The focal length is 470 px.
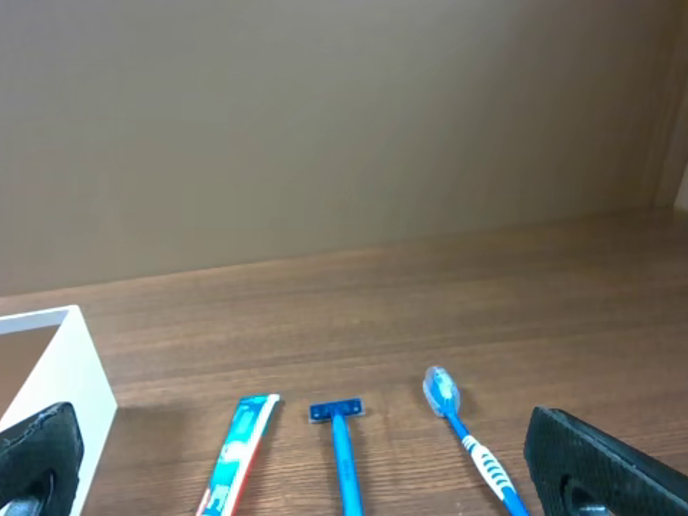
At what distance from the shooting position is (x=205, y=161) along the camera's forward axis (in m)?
0.552

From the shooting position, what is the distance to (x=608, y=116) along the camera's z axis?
0.600m

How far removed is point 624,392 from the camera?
0.359 metres

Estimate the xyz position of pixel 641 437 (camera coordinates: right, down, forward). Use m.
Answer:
(0.197, 0.120, 0.320)

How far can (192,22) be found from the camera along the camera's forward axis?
1.581 feet

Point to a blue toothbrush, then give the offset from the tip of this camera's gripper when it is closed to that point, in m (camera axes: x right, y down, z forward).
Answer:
(470, 447), offset (0.090, 0.092, 0.220)

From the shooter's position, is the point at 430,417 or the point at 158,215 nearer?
the point at 430,417

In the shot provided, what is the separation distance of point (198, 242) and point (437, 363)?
1.150 ft

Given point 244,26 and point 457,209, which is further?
point 457,209

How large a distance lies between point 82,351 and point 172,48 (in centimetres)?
33.7

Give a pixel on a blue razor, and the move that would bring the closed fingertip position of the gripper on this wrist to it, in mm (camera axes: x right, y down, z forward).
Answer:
(341, 445), offset (4, 91, 218)

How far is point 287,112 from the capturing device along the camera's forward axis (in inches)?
21.28

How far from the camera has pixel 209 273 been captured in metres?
0.605

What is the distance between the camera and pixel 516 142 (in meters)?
0.599

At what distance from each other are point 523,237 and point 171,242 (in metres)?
0.462

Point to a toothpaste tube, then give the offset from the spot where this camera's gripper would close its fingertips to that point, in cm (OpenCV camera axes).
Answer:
[240, 457], offset (-6.3, 9.9, 21.1)

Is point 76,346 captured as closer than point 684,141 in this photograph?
Yes

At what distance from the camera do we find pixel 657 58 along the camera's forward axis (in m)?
0.574

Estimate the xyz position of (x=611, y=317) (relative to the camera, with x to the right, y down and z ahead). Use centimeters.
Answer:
(24.8, 5.5, 44.6)

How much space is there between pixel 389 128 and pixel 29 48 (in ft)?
1.331
